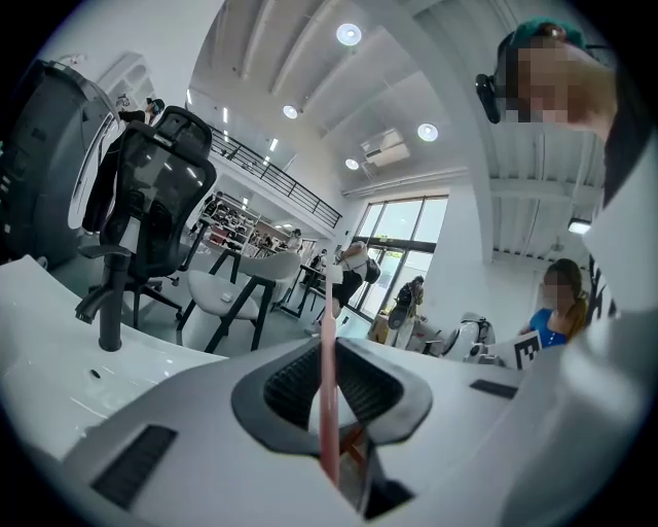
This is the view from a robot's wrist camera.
Operator: Find the distance between the point at <340, 166> and the camera.
Robot: The point at <340, 166> sits about 5.80 m away.
Operator: Find the distance between the point at <207, 202> and the camera.
Robot: The point at <207, 202> sits about 3.51 m away.
Operator: Find the distance between the point at <314, 189> and the camera.
Robot: The point at <314, 189> sits about 5.88 m away.
Operator: Find the distance between the point at <346, 189> and the camera.
Robot: The point at <346, 189> sits about 6.37 m away.
Operator: Find the distance between the point at <382, 306> and the camera.
Robot: The point at <382, 306> sits about 4.16 m away.
Operator: Find the distance between the point at <277, 313> and the camera.
Robot: The point at <277, 313> sits about 1.93 m away.
Operator: Report the depth value at the point at <226, 293>.
Robot: Roughly 0.63 m from the viewpoint.
